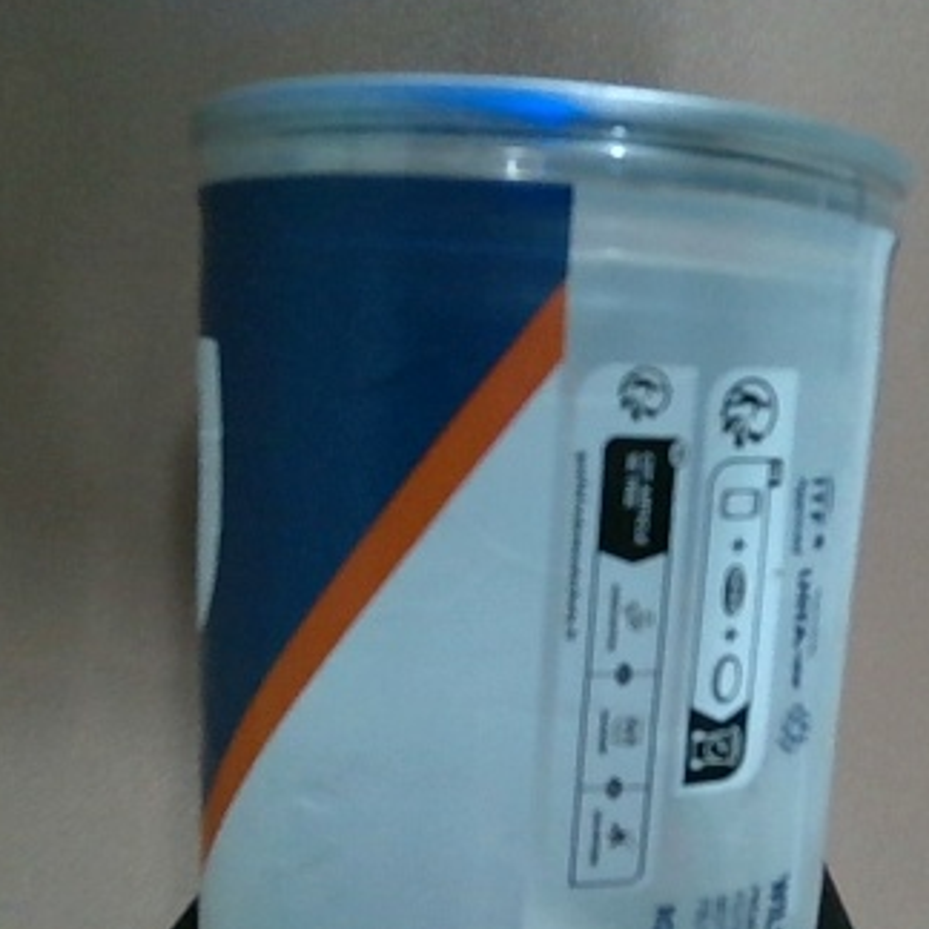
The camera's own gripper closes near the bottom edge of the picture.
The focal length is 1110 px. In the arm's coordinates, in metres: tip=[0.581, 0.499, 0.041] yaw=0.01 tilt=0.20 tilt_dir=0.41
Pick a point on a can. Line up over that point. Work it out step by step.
Can: pixel (540, 339)
Spot straight below the gripper: (521, 921)
Offset right in the picture ≈ -0.005 m
Offset up in the picture ≈ 0.077 m
Picture right, in the arm's axes = (cos(yaw), sin(yaw)) = (cos(0.01), sin(0.01)) = (1.000, 0.010)
Picture up, in the arm's axes = (-sin(yaw), cos(yaw)) = (-0.010, 1.000)
Move = offset right × picture right + offset up × picture up = -0.005 × (1.000, 0.010) + 0.077 × (-0.010, 1.000) = (-0.006, 0.077) m
Target = tip + move = (0.581, 0.499) + (-0.006, 0.077) = (0.575, 0.576) m
Distance to move = √((-0.006)² + 0.077²) = 0.077 m
Lined up already (within 0.02 m)? 0.077 ≥ 0.02, so no
